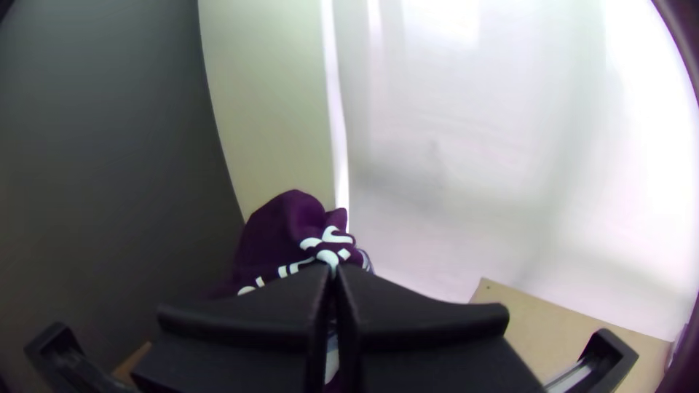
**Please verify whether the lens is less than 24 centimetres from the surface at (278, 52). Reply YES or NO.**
NO

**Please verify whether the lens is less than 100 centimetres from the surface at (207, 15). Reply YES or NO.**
YES

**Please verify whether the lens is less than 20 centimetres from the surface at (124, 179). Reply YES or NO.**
NO

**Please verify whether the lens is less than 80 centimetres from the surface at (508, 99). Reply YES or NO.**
YES

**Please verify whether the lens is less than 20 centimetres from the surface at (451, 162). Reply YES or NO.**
NO

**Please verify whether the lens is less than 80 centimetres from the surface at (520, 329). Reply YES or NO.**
YES

